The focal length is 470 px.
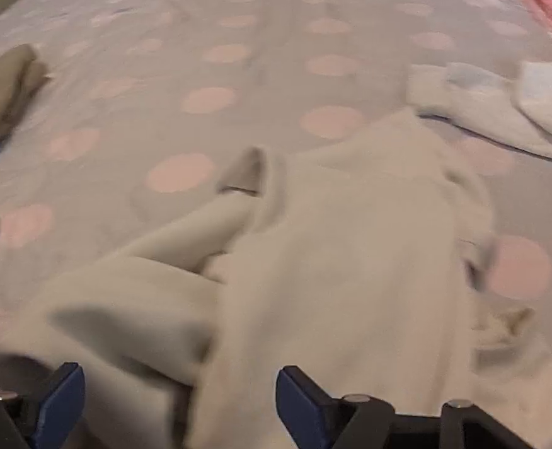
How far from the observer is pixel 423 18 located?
77.2 cm

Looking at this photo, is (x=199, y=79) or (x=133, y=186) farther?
(x=199, y=79)

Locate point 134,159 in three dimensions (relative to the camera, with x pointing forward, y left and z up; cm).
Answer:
(54.7, 16.8, 8.0)

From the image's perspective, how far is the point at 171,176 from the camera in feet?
1.682

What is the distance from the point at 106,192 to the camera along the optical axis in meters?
0.510

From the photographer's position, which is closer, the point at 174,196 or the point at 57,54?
the point at 174,196

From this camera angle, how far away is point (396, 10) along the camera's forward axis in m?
0.809

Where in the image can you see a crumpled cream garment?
(317, 266)

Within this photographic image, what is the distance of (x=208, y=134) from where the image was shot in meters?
0.567

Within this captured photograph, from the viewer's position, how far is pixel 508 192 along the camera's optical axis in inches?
17.73

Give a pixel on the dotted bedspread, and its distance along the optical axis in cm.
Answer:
(254, 1), 90.3 cm

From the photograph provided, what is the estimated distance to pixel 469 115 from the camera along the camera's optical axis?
0.524 meters

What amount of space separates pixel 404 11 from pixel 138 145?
1.857 ft

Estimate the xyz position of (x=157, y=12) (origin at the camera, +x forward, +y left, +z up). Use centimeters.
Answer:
(93.8, 23.8, 46.7)

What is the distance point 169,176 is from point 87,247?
4.86 inches

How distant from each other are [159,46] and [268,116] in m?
0.344

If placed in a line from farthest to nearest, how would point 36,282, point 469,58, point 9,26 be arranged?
1. point 9,26
2. point 469,58
3. point 36,282

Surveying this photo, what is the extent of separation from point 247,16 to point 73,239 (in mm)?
591

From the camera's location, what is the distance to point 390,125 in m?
0.503
